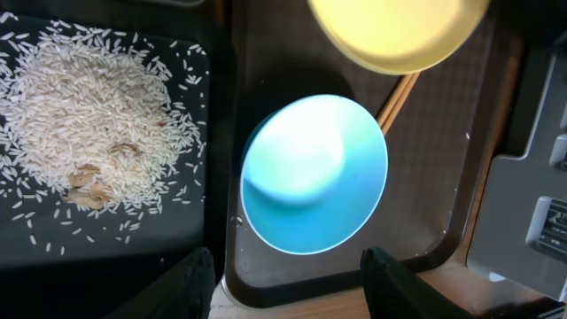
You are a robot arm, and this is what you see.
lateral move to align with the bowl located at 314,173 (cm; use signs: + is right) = 2.6
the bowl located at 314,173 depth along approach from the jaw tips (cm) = 15.4
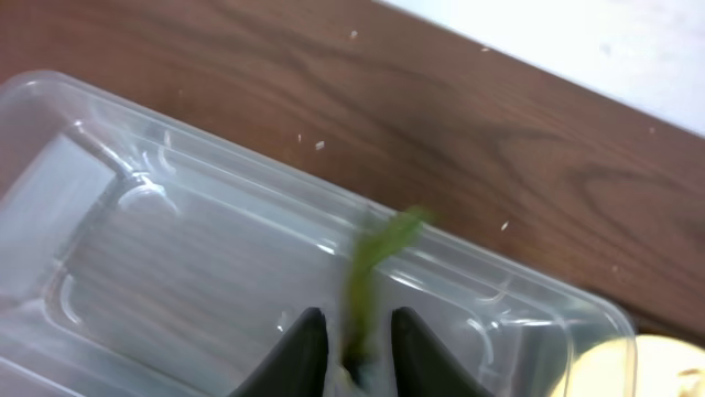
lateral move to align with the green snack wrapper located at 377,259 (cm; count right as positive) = 1.6
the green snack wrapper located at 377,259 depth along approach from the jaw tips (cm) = 14.5
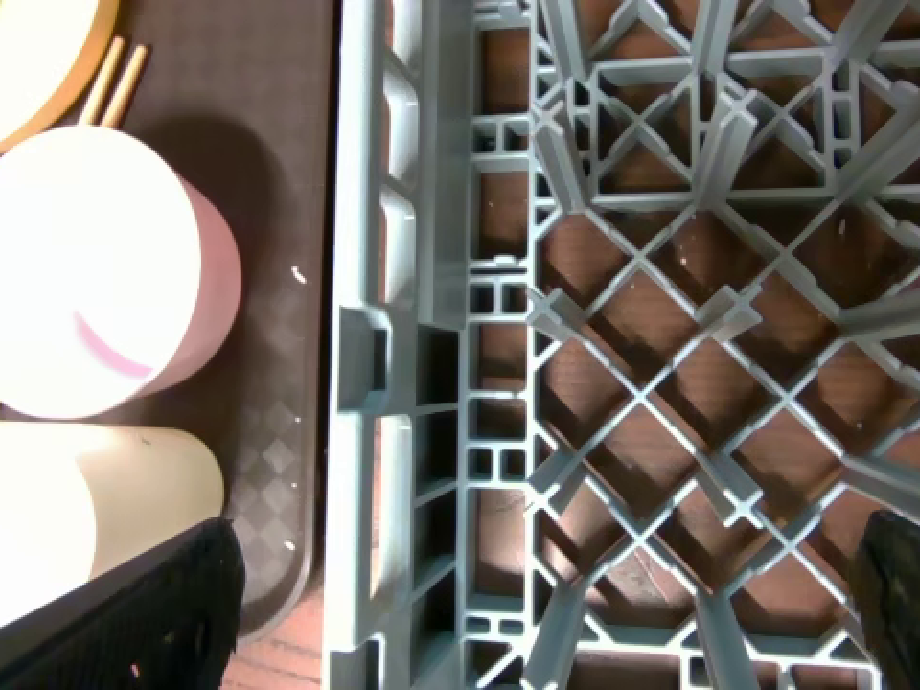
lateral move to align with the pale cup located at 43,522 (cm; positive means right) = -16.5
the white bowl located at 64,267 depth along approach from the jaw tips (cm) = 20.0
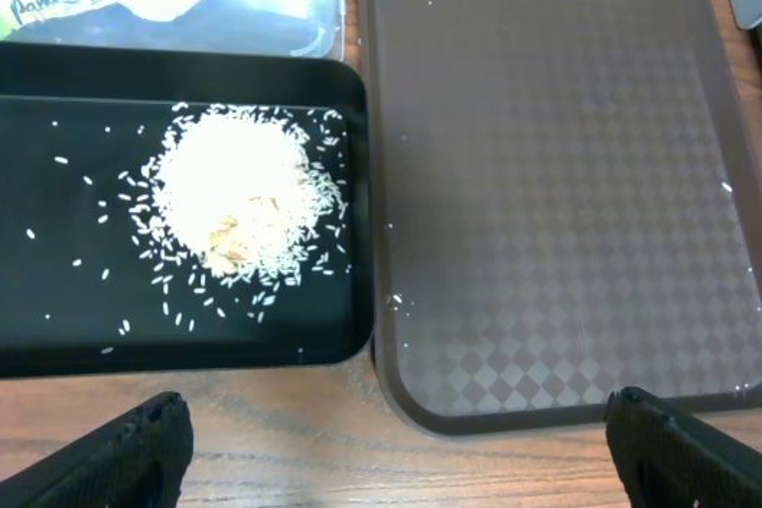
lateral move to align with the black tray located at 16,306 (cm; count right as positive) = -21.4
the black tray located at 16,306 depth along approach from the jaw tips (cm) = 15.0
